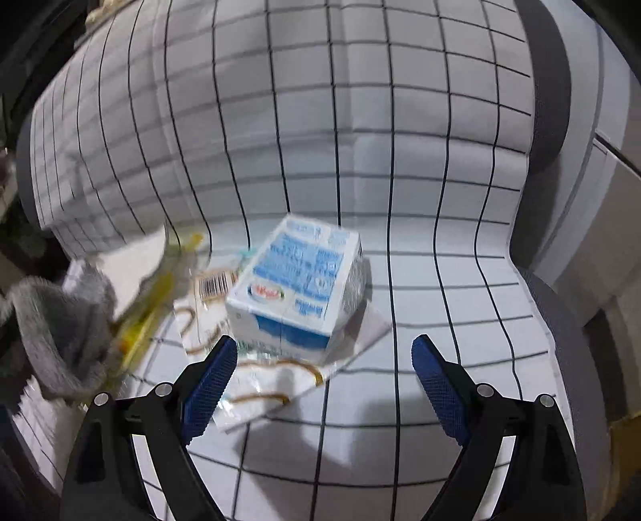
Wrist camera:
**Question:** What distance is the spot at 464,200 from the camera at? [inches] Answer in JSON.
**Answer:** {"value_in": 7.5}

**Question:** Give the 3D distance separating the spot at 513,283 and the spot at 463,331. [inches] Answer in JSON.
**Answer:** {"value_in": 3.3}

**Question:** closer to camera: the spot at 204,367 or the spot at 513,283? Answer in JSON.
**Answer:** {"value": "spot at 204,367"}

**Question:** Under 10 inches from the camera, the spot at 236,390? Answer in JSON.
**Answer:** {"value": true}

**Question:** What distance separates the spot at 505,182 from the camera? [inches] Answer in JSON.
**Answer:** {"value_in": 6.7}

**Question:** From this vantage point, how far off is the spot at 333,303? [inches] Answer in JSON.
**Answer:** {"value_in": 5.8}

